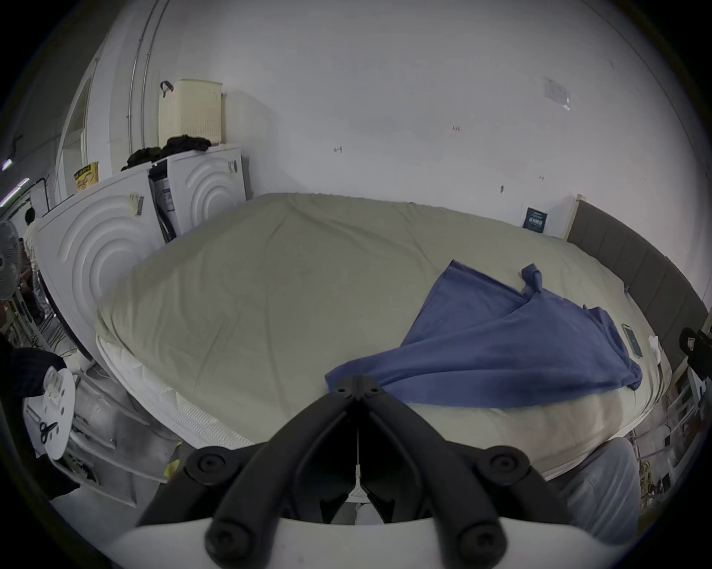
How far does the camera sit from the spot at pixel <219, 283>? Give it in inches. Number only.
16.1
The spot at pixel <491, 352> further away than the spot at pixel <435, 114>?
Nope
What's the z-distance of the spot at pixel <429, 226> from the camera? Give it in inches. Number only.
29.0
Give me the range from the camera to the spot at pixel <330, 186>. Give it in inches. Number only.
46.4
